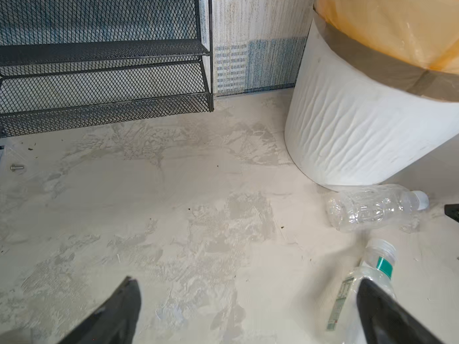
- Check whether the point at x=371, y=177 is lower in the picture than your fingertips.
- no
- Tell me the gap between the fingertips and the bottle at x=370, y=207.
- approx. 30.1 centimetres
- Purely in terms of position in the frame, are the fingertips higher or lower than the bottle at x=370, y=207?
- lower
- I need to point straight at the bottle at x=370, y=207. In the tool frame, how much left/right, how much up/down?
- right 18.5 centimetres, then down 11.9 centimetres
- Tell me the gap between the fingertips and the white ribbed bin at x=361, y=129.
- approx. 24.1 centimetres
